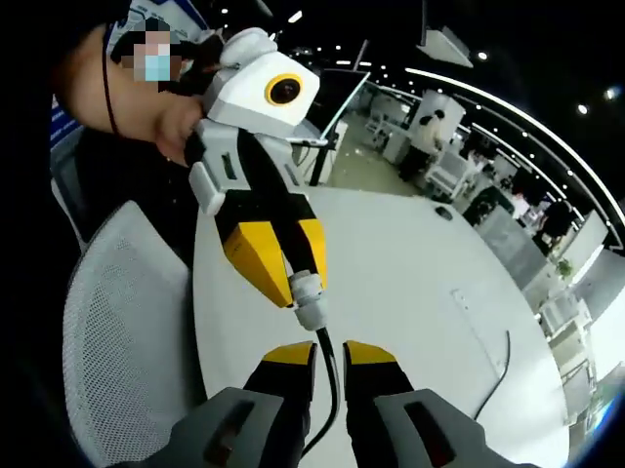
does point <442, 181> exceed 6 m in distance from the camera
no
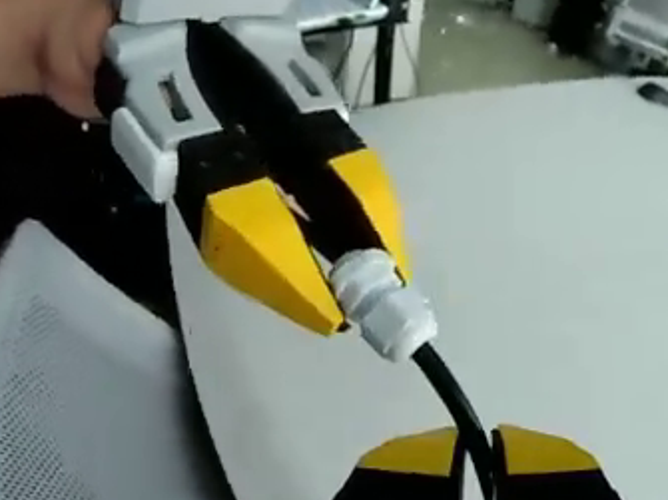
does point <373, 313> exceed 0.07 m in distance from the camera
yes
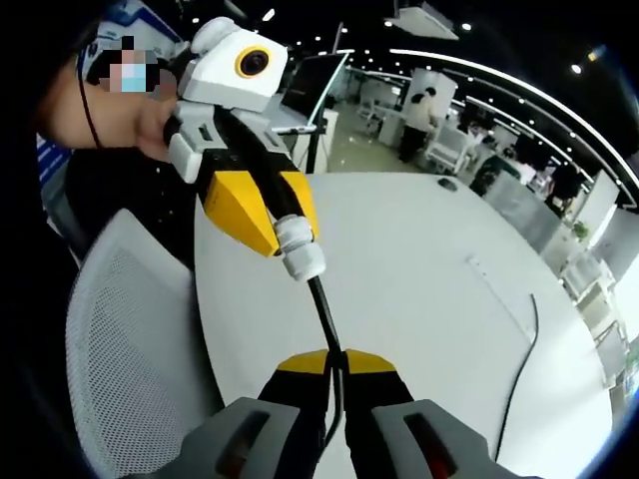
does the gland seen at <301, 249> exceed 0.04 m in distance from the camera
yes
